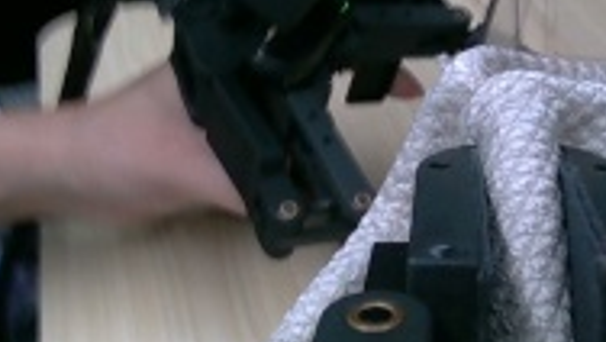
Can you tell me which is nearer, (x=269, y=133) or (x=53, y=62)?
(x=269, y=133)

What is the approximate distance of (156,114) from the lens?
0.868 feet

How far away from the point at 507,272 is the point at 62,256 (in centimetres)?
29.9

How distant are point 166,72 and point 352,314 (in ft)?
0.681

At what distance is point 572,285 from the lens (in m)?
0.081

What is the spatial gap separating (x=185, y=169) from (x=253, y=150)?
0.053 m

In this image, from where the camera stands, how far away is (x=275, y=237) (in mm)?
207

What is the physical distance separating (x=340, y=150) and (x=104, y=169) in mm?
99

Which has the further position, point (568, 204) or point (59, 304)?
point (59, 304)

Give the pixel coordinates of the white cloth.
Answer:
[565, 130]

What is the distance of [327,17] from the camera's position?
0.788 feet

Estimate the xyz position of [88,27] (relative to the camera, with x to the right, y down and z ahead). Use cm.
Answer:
(-7.8, -5.4, 28.3)

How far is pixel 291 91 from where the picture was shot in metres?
0.229

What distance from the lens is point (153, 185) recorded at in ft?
0.887

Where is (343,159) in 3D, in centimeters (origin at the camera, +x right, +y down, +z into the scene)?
(1.3, -0.4, 21.8)

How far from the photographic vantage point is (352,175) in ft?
0.710

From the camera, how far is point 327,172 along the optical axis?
21.5cm
